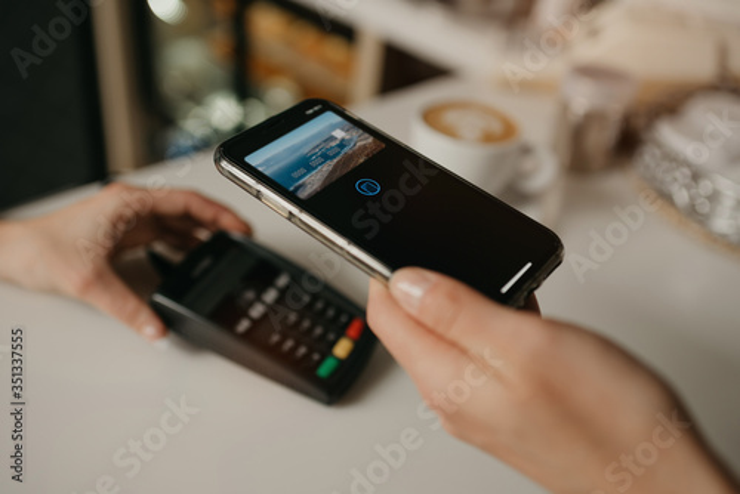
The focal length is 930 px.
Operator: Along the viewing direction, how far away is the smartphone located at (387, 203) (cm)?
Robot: 40.0
